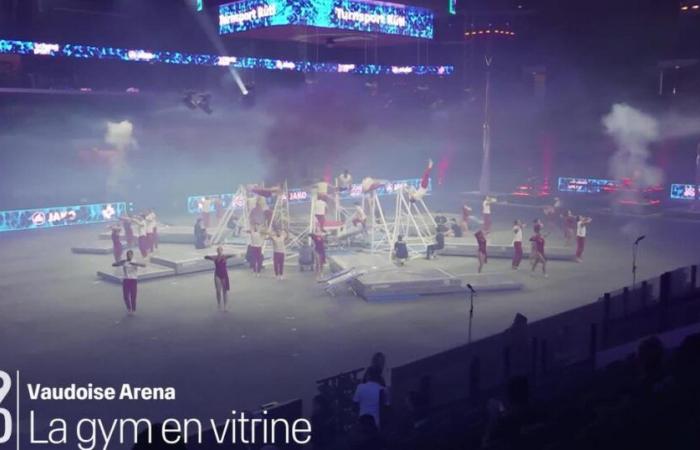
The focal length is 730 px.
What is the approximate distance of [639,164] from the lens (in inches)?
1432

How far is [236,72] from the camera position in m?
32.7

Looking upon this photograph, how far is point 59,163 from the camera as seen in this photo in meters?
30.9

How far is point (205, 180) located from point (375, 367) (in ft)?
94.8

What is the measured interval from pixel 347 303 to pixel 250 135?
71.3 ft

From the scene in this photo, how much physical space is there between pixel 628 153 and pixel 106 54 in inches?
994

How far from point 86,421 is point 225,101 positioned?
25.3 m

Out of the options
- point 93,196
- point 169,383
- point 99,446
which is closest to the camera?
point 99,446

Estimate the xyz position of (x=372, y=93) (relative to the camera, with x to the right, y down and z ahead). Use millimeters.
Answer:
(1102, -6440, 35781)

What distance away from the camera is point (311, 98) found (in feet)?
118

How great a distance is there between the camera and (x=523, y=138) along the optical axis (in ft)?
135

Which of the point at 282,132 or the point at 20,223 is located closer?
the point at 20,223

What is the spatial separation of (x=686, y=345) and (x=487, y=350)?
4.51 meters

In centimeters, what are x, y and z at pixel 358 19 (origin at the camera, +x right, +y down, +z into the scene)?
(27, -642, 2284)

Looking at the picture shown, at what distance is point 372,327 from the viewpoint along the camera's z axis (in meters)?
15.5

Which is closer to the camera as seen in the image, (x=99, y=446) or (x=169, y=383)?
(x=99, y=446)

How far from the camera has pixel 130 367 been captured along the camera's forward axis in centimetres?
1293

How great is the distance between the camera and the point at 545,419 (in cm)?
636

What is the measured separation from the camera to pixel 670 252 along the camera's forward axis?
23.9 m

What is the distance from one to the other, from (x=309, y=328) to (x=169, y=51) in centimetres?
1766

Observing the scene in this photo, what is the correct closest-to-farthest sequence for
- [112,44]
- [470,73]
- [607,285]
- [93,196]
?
[607,285]
[112,44]
[93,196]
[470,73]

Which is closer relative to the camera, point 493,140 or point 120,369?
point 120,369

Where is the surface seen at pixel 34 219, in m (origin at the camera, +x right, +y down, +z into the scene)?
(-12.77, -0.22, 29.56)
